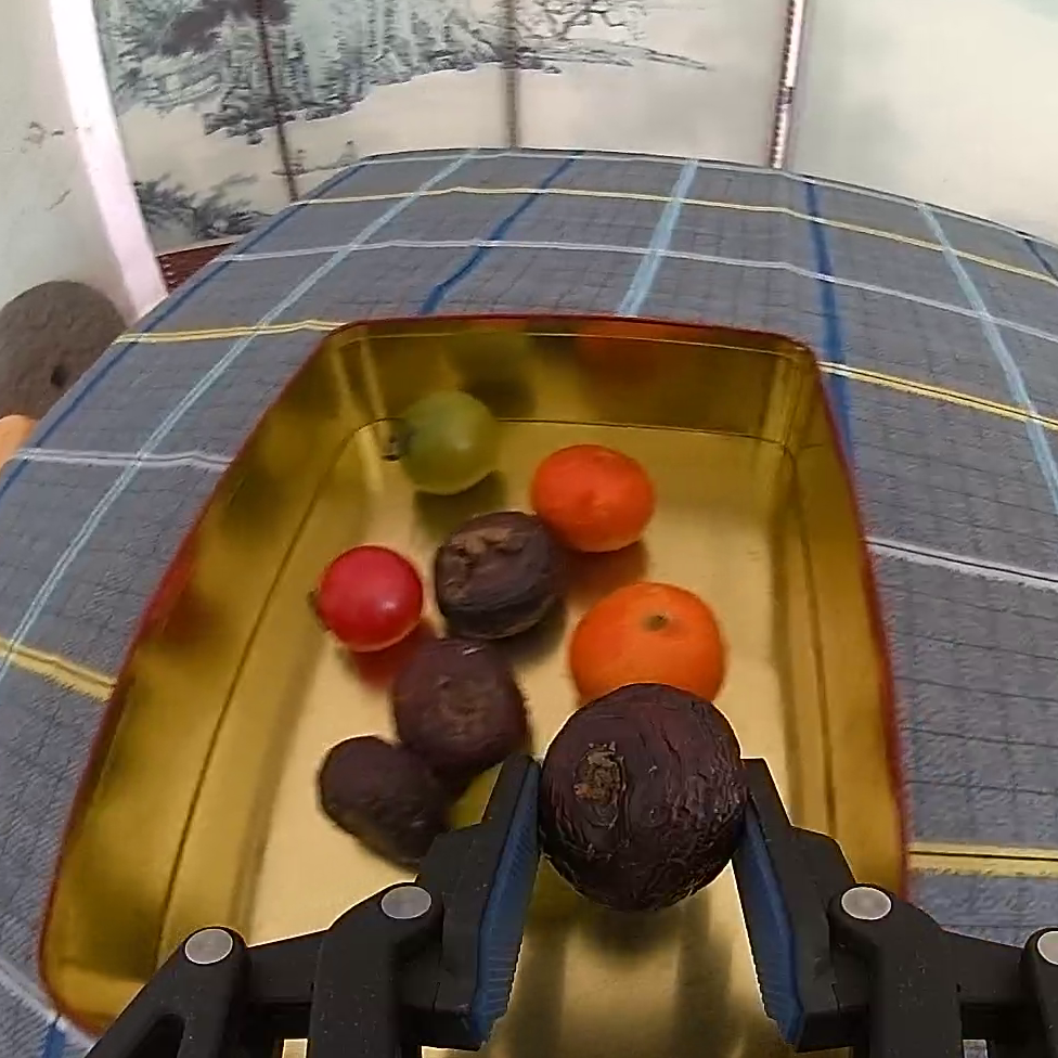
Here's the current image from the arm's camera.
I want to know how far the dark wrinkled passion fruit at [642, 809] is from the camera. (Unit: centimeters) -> 9.8 cm
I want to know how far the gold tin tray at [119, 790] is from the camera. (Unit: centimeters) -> 12.0 cm
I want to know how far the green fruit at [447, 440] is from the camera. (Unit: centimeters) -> 20.6 cm
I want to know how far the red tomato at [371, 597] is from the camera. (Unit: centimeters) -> 17.1 cm
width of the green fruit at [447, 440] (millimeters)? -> 35 mm
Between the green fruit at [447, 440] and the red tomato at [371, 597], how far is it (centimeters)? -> 6.3 cm
